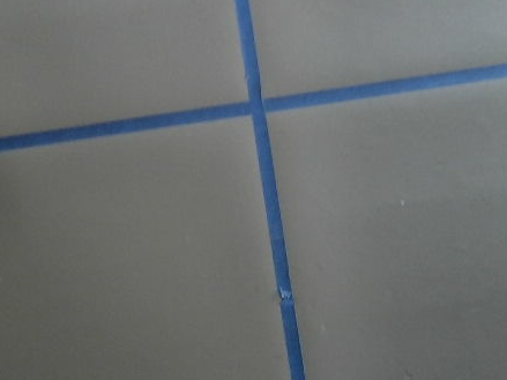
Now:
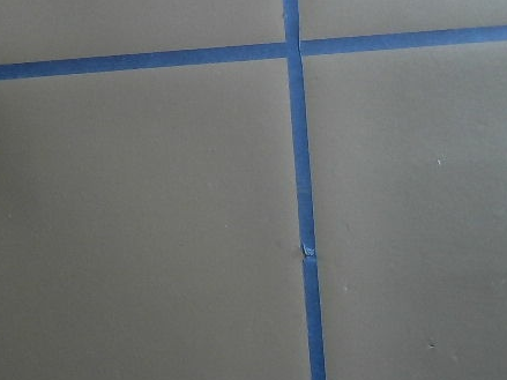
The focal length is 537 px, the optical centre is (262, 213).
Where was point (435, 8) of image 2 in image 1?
[387, 60]
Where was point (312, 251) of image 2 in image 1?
[288, 294]
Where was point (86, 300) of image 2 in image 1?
[78, 356]
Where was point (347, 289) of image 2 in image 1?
[324, 328]
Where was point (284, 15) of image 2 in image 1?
[247, 76]
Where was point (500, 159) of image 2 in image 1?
[460, 196]
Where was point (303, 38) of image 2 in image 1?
[265, 97]
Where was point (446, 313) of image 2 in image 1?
[420, 345]
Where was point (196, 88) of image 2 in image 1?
[169, 149]
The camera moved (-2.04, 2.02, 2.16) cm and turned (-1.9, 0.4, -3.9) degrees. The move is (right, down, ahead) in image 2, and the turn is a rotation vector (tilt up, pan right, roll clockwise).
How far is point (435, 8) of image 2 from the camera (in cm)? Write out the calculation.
Same point in image 1: (387, 60)
Lens distortion: small
Without the rotation = (387, 60) rotated by (1.9, -0.4, 3.9) degrees = (395, 50)
Parallax in y = 50 - 8 = 42 px
Pixels from centre = 50 - 213 = -163 px
Depth = (focal length * move down - pixels from centre * move ahead) / parallax = (537 * 2.02 - (-163) * 2.16) / 42 = (1084.74 - (-352.08)) / 42 = 1436.82 / 42 = 34.2 cm
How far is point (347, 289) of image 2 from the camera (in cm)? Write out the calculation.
Same point in image 1: (324, 328)
Lens distortion: small
Without the rotation = (324, 328) rotated by (1.9, -0.4, 3.9) degrees = (313, 313)
Parallax in x = 313 - 347 = -34 px
Pixels from centre = 313 - 262 = 51 px
Depth = (focal length * move right - pixels from centre * move ahead) / parallax = (537 * (-2.04) - 51 * 2.16) / (-34) = (-1095.48 - 110.16) / (-34) = -1205.64 / (-34) = 35.5 cm
